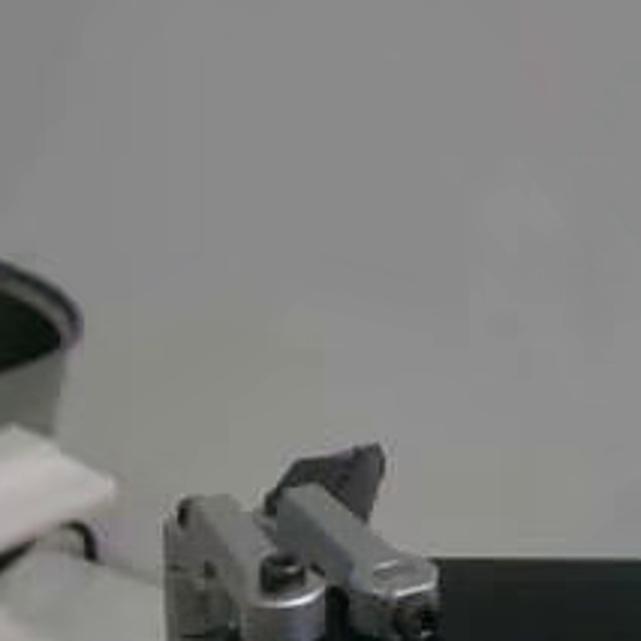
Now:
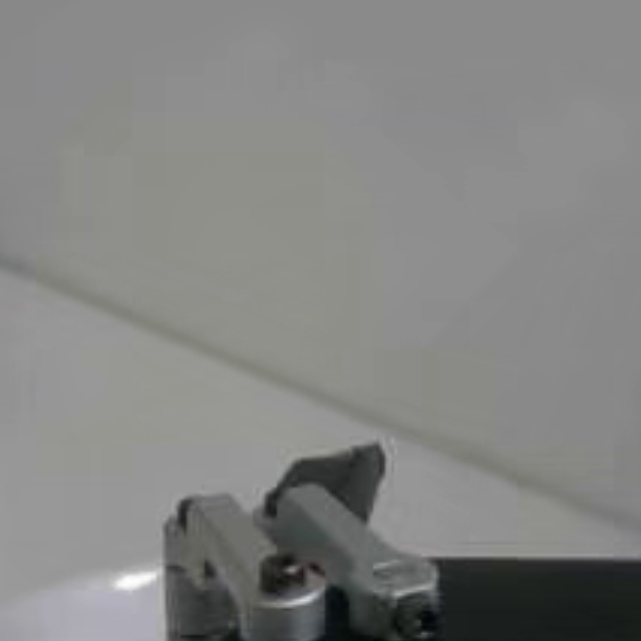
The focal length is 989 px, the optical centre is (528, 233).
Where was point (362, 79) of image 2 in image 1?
[462, 363]
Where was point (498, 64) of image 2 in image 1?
[591, 336]
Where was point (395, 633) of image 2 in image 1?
on the gripper
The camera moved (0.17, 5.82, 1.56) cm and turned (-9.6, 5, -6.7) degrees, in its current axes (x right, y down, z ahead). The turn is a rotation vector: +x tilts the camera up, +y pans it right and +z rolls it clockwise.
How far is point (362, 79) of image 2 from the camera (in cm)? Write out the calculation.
In image 1: (462, 363)
Lens distortion: small
With the camera's turn undone = (462, 363) rotated by (9.6, -5, 6.7) degrees = (370, 184)
Parallax in y = 184 - 79 = 105 px
Pixels from centre = 184 - 233 = -49 px
Depth = (focal length * move down - pixels from centre * move ahead) / parallax = (989 * 5.82 - (-49) * 1.56) / 105 = (5755.98 - (-76.44)) / 105 = 5832.42 / 105 = 55.5 cm
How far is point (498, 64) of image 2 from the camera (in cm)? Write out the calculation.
In image 1: (591, 336)
Lens distortion: small
With the camera's turn undone = (591, 336) rotated by (9.6, -5, 6.7) degrees = (502, 172)
Parallax in y = 172 - 64 = 108 px
Pixels from centre = 172 - 233 = -61 px
Depth = (focal length * move down - pixels from centre * move ahead) / parallax = (989 * 5.82 - (-61) * 1.56) / 108 = (5755.98 - (-95.16)) / 108 = 5851.14 / 108 = 54.2 cm
